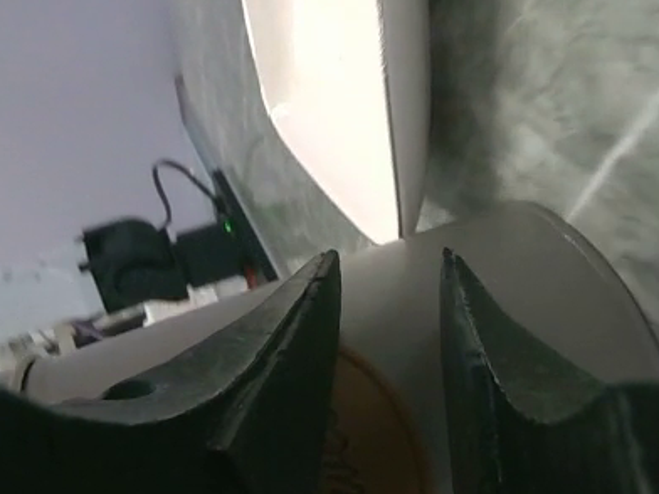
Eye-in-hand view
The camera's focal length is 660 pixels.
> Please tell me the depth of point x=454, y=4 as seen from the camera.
19.6 cm
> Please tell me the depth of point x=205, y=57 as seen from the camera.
64.3 cm
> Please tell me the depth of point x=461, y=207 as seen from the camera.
23.4 cm
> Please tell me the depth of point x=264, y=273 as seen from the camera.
63.6 cm
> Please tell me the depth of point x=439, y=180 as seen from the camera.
24.4 cm
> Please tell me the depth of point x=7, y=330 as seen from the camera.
63.6 cm
